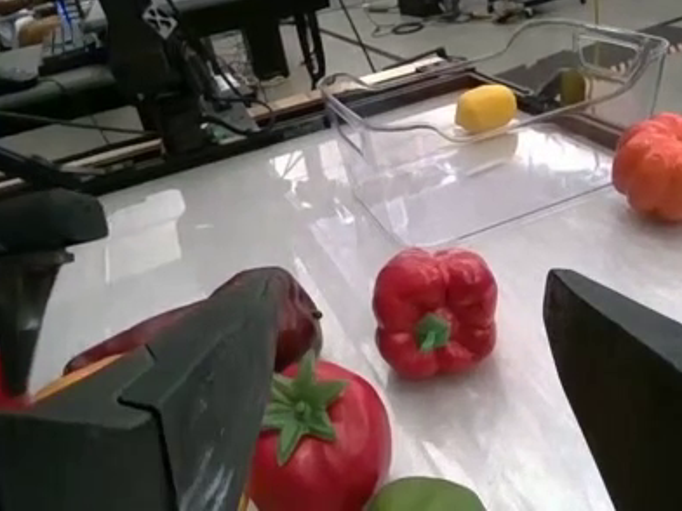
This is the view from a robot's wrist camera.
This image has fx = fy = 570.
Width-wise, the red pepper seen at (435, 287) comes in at 6.4 cm.
